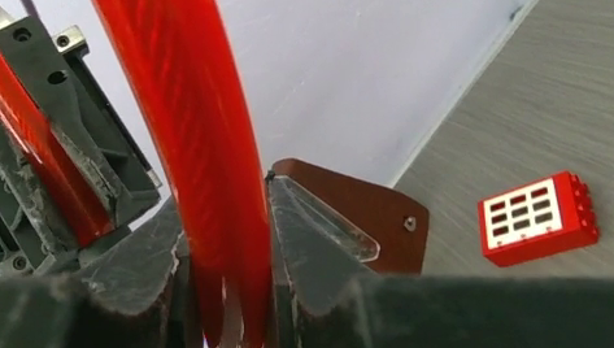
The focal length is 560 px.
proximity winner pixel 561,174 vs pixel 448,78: pixel 561,174
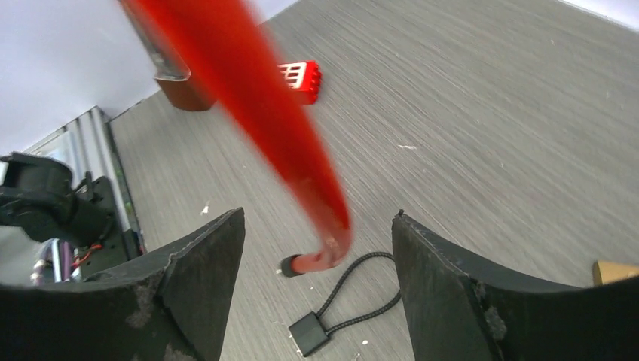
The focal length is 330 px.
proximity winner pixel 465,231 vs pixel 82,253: pixel 465,231
